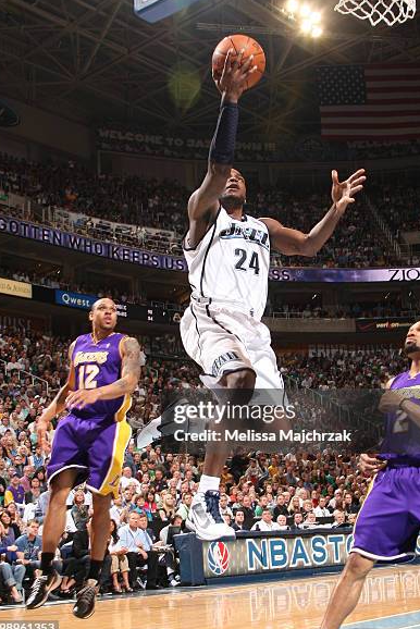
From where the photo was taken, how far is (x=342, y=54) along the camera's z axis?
29.2 m

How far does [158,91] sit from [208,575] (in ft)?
73.2

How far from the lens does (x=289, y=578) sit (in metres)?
14.5

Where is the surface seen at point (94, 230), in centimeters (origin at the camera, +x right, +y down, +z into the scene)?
(-396, -288, 2754)

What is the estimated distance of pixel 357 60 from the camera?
30.2m

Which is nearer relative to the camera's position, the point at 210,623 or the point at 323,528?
the point at 210,623

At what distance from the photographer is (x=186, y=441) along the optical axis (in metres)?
4.18

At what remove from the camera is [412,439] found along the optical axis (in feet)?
17.2

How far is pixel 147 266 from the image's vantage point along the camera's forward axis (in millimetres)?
27904

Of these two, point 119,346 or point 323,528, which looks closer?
point 119,346

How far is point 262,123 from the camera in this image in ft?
110

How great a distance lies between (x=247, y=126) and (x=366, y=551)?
30914 mm

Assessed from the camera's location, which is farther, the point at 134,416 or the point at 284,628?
the point at 134,416

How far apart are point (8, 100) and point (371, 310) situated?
16282mm

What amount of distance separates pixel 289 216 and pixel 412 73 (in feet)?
28.4

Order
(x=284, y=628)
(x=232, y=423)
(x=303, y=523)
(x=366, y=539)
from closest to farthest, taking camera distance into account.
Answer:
(x=232, y=423)
(x=366, y=539)
(x=284, y=628)
(x=303, y=523)

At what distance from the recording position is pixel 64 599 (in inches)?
440

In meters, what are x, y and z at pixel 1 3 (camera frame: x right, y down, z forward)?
(-6.34, -9.45, 24.50)

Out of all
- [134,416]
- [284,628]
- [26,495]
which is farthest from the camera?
[134,416]

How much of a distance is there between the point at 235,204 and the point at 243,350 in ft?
2.65

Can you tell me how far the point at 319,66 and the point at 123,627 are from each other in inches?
889

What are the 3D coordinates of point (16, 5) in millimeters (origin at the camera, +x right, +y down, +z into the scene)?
(-6206, -9912, 25886)

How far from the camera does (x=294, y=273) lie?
29312 millimetres
